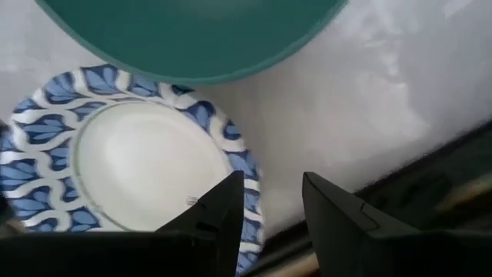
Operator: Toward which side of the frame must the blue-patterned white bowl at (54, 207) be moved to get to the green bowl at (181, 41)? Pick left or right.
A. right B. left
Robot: A.
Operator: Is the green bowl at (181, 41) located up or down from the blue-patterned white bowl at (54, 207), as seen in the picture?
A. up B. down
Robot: A.
